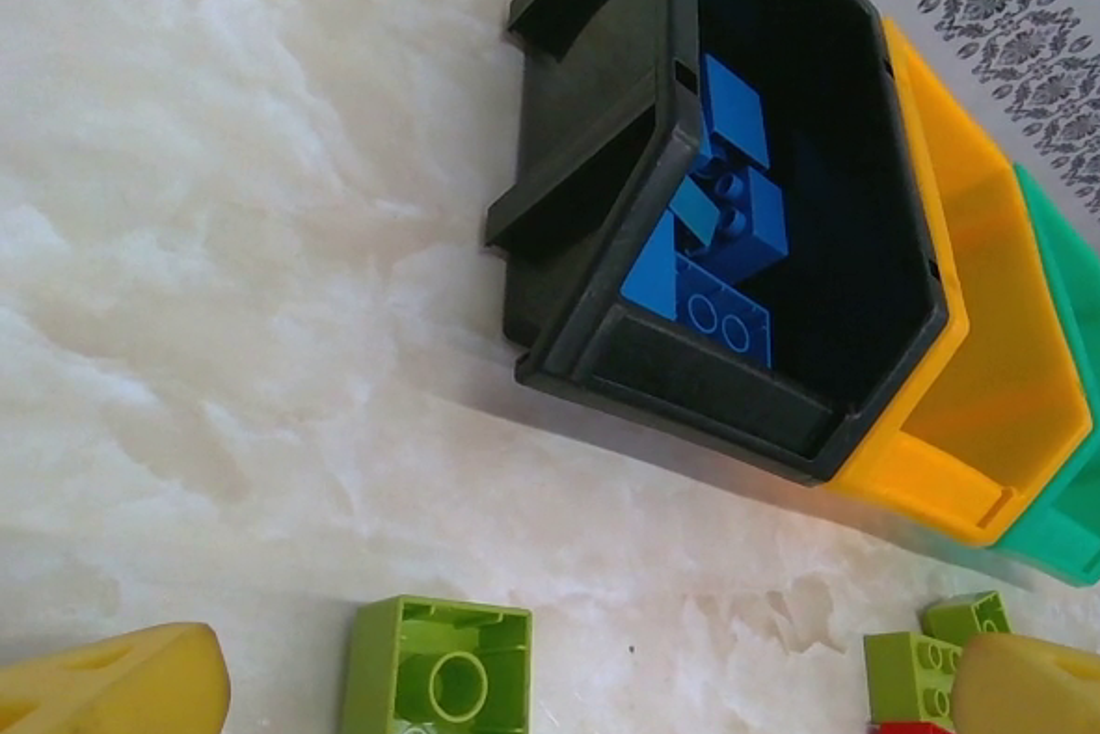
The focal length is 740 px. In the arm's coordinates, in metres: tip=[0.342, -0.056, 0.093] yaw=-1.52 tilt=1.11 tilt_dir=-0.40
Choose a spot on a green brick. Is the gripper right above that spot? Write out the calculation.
Green brick: pixel (438, 686)
Spot straight below the gripper: (366, 698)
Offset right in the picture ≈ 0.017 m
Offset up in the picture ≈ 0.004 m
Picture right, in the arm's axes = (cos(yaw), sin(yaw)) = (cos(-1.52), sin(-1.52)) = (0.051, -0.999)
Picture up, in the arm's axes = (-sin(yaw), cos(yaw)) = (0.999, 0.051)
Move = offset right × picture right + offset up × picture up = 0.017 × (0.051, -0.999) + 0.004 × (0.999, 0.051) = (0.005, -0.017) m
Target = tip + move = (0.342, -0.056) + (0.005, -0.017) = (0.347, -0.073) m
Length of the move = √(0.005² + (-0.017)²) = 0.018 m
Lined up (within 0.02 m)? 0.018 < 0.02, so yes
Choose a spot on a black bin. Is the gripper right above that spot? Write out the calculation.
Black bin: pixel (579, 190)
Spot straight below the gripper: (366, 698)
Offset right in the picture ≈ 0.024 m
Offset up in the picture ≈ 0.118 m
Picture right, in the arm's axes = (cos(yaw), sin(yaw)) = (cos(-1.52), sin(-1.52)) = (0.051, -0.999)
Picture up, in the arm's axes = (-sin(yaw), cos(yaw)) = (0.999, 0.051)
Move = offset right × picture right + offset up × picture up = 0.024 × (0.051, -0.999) + 0.118 × (0.999, 0.051) = (0.119, -0.018) m
Target = tip + move = (0.342, -0.056) + (0.119, -0.018) = (0.461, -0.074) m
Length of the move = √(0.119² + (-0.018)²) = 0.120 m
Lined up (within 0.02 m)? 0.120 ≥ 0.02, so no
